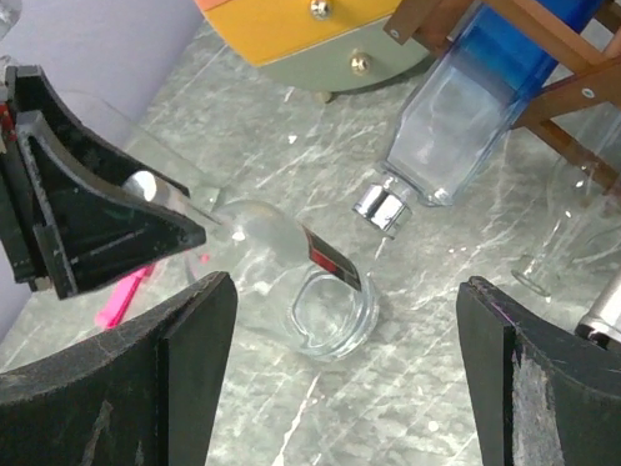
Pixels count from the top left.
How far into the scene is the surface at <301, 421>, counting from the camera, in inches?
18.8
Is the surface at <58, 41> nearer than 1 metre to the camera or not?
yes
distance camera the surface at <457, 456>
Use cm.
39.1
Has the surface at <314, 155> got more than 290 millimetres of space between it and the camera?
yes
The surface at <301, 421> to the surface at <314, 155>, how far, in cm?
28.3
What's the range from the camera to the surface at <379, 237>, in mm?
512
